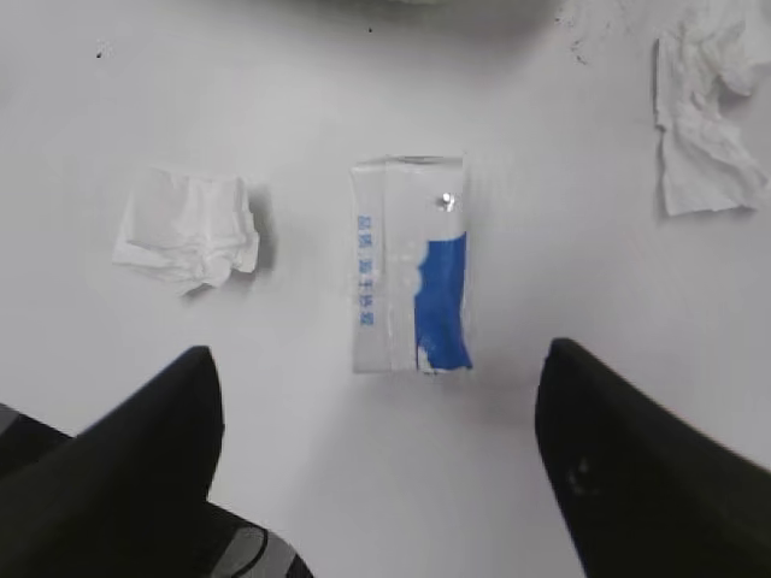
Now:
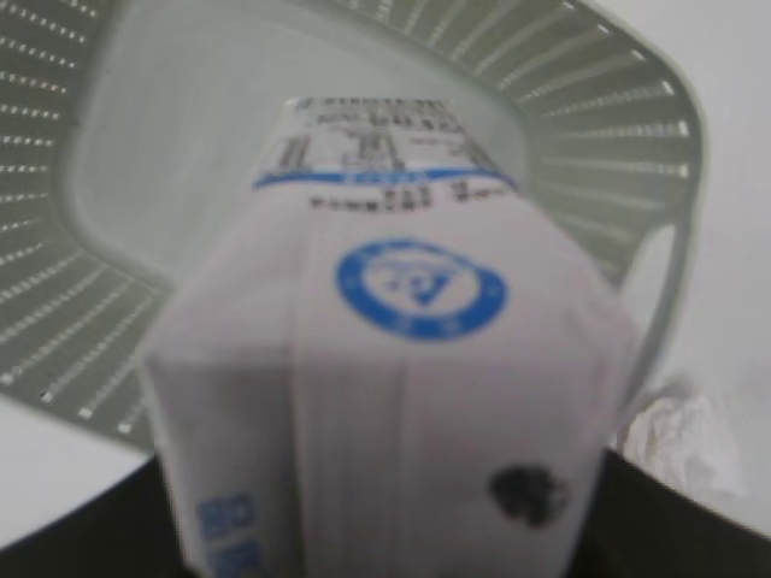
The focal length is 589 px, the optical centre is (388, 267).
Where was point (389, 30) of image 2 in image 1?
out of view
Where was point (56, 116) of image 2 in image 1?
out of view
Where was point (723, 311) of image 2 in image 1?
out of view
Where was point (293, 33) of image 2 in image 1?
out of view
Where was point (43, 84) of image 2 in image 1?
out of view
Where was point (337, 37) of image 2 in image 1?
out of view
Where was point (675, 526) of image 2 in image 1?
on the gripper
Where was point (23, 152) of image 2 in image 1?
out of view
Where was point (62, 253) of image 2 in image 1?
out of view
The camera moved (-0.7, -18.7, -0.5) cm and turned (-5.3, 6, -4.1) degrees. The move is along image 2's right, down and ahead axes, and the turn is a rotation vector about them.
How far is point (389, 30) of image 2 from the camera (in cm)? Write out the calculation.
Same point in image 1: out of view, so can't triangulate
Estimated depth ≈ 21.2 cm
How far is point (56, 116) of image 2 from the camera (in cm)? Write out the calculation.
Same point in image 1: out of view, so can't triangulate
Estimated depth ≈ 21.2 cm
